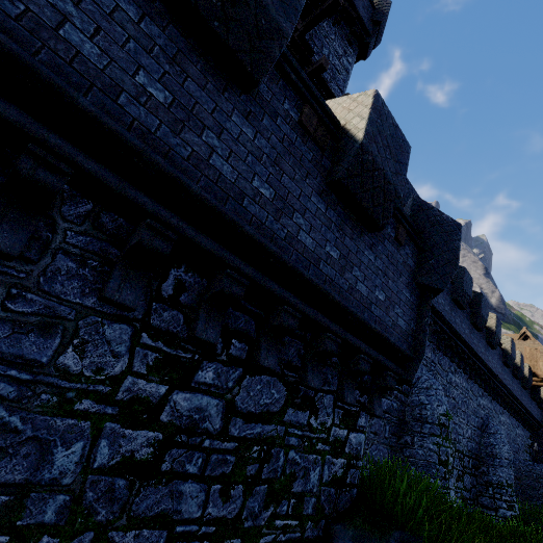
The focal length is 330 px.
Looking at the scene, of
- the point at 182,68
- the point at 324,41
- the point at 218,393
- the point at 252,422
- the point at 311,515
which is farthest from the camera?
the point at 324,41

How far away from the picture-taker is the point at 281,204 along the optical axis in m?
4.38

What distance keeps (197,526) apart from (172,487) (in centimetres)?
61

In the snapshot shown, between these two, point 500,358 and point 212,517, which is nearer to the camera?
point 212,517

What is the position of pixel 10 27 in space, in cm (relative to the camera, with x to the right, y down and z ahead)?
(-188, -176, 266)

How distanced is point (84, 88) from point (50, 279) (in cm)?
162

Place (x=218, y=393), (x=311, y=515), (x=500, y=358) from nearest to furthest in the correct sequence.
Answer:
(x=218, y=393) → (x=311, y=515) → (x=500, y=358)

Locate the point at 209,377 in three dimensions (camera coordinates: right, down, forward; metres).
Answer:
(-0.72, 1.26, 3.91)

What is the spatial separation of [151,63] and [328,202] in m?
2.78

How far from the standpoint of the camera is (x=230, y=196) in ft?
12.6

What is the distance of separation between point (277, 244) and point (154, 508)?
3.16 m

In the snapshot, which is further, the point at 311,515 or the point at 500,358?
the point at 500,358

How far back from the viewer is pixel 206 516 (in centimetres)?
366

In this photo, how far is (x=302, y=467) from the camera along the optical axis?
4.74m

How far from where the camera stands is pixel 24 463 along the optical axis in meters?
2.70

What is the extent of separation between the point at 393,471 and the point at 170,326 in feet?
23.9

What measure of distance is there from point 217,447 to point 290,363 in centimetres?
152

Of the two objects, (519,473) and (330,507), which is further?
(519,473)

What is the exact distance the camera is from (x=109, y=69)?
3106 millimetres

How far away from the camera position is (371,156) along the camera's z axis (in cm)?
511

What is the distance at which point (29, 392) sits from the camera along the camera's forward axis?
9.17 feet

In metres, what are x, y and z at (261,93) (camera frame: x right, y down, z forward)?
(-0.11, -2.23, 4.36)

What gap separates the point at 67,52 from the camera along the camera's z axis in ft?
9.49
